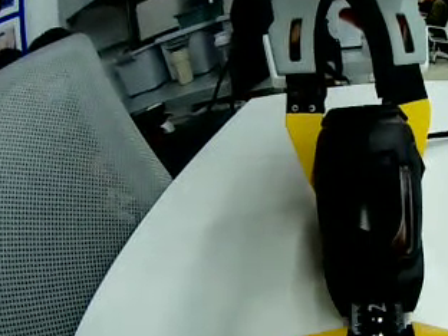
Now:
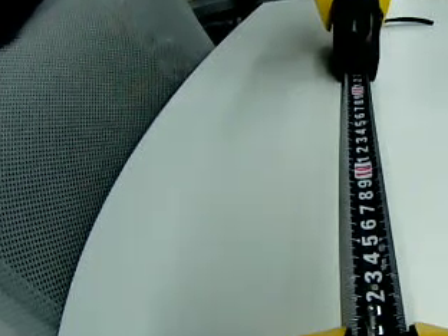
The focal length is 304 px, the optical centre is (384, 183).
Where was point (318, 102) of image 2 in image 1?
out of view
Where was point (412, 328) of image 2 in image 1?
on the gripper
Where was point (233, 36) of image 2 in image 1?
[197, 163]
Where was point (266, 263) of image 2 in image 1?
out of view
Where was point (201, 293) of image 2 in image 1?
out of view
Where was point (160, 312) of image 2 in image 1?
out of view
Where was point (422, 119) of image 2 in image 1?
out of view
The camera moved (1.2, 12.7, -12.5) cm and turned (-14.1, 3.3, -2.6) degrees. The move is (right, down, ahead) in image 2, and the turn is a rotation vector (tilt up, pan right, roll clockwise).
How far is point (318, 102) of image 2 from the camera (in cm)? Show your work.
Same point in image 1: out of view, so can't triangulate
Estimated depth ≈ 25.4 cm
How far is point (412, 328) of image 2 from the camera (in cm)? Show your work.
Same point in image 1: it moves with the camera, so can't triangulate
Estimated depth ≈ 10.4 cm
